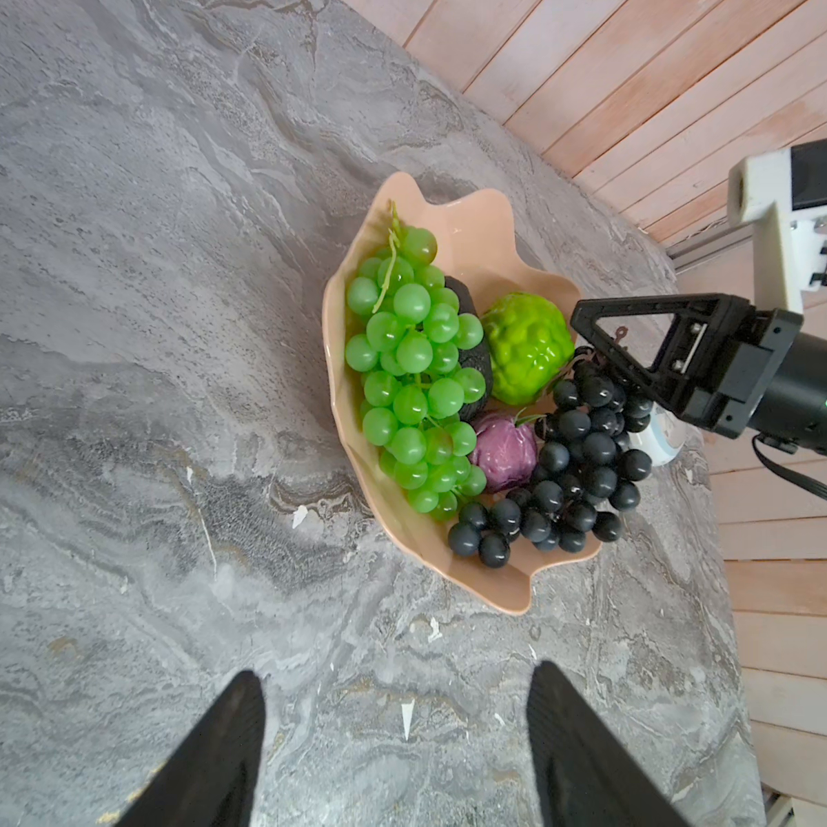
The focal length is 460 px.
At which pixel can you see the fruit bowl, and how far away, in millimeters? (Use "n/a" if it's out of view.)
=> (469,221), 307 millimetres
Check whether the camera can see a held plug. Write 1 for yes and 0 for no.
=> 0
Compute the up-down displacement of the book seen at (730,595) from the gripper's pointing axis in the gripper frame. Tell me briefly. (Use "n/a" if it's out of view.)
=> n/a
